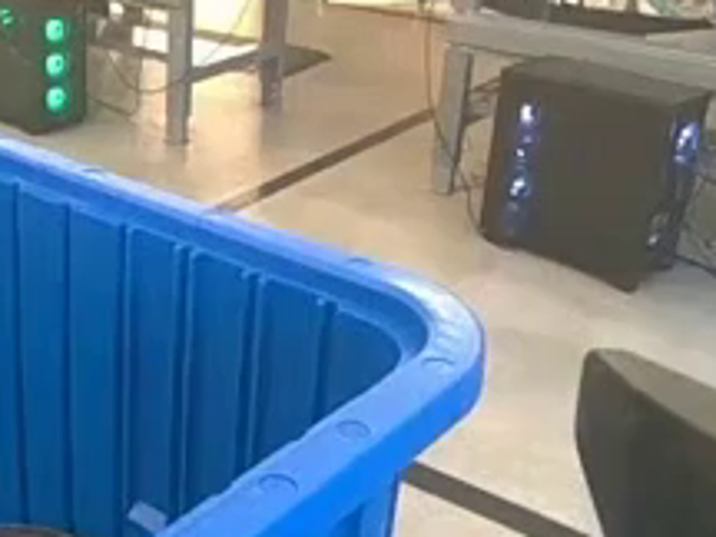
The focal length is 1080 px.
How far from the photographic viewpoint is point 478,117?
3.410 meters

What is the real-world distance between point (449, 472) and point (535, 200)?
3.603 ft

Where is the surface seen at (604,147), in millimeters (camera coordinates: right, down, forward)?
(596, -305, 2805)

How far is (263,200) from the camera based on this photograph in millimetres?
3228

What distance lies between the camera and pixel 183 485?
417 mm

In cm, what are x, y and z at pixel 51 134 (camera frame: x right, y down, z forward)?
(-107.0, -46.9, 359.1)

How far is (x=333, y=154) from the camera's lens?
142.96 inches

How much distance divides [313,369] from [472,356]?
69 mm

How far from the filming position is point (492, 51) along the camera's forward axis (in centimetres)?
311.7

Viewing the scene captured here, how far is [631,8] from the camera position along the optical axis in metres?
3.124

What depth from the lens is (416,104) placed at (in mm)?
4189

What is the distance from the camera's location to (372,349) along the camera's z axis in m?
0.346

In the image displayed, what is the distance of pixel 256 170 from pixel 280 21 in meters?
0.800

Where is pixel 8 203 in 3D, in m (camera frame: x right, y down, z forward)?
(-0.148, -0.028, 0.435)

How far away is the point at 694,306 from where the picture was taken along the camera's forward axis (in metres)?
2.846

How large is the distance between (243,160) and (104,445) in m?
3.096
